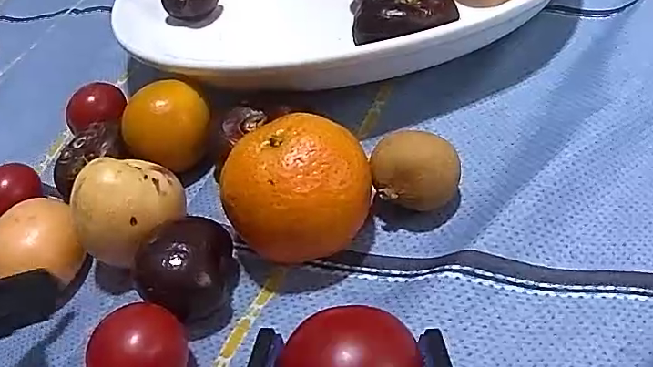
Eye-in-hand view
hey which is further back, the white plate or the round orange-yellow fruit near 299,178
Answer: The white plate
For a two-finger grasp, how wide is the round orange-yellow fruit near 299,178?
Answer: ~1.8 in
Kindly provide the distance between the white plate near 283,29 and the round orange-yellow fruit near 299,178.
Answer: ~5.7 in
